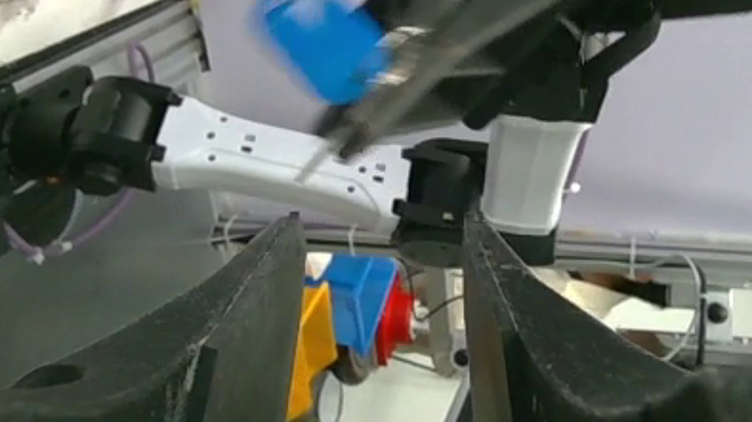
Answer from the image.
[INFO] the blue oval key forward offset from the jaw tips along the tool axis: 2 inches
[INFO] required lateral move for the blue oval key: left
